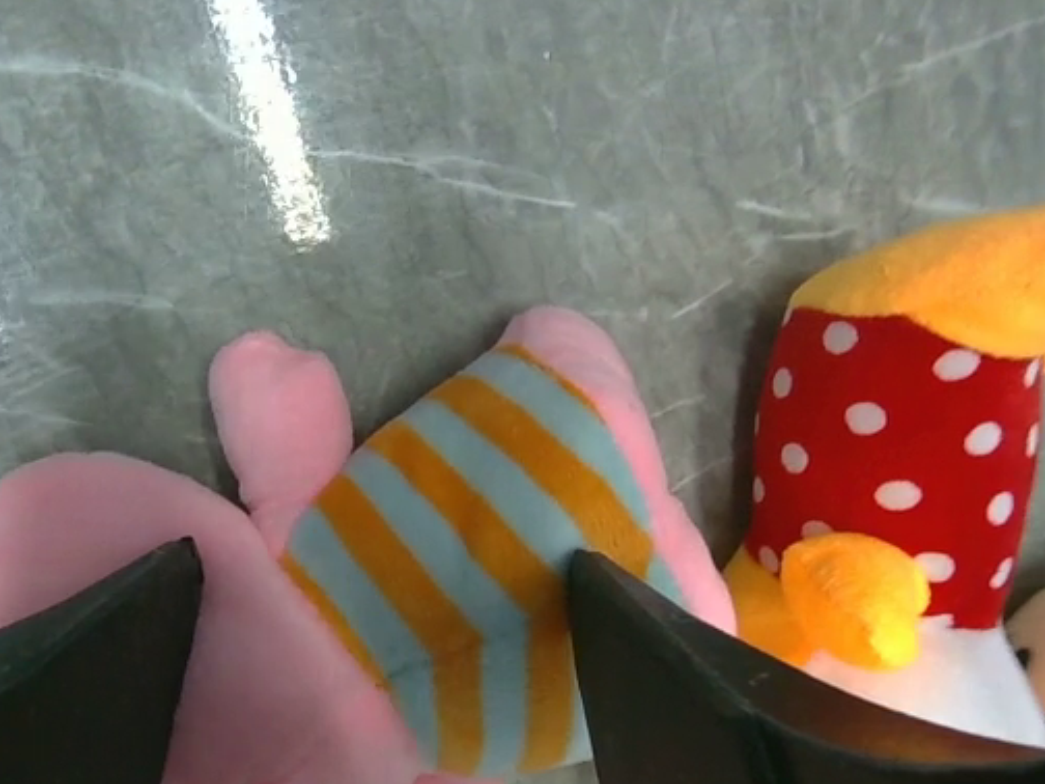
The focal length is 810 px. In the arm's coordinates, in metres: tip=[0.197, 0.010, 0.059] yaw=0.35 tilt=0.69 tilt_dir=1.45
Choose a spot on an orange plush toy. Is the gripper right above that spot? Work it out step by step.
Orange plush toy: pixel (869, 571)
Spot straight below the gripper: (373, 553)
Error right in the picture ≈ 0.103 m
Error up in the picture ≈ -0.009 m
Picture right, in the arm's axes = (cos(yaw), sin(yaw)) = (cos(0.35), sin(0.35)) = (0.939, 0.343)
Picture up, in the arm's axes = (-sin(yaw), cos(yaw)) = (-0.343, 0.939)
Move = error right · picture right + error up · picture up = 0.103 · (0.939, 0.343) + (-0.009) · (-0.343, 0.939) = (0.100, 0.027) m
Target = tip + move = (0.197, 0.010) + (0.100, 0.027) = (0.297, 0.037) m
Distance to move = √(0.100² + 0.027²) = 0.104 m
Lined up (within 0.02 m)? 0.104 ≥ 0.02, so no
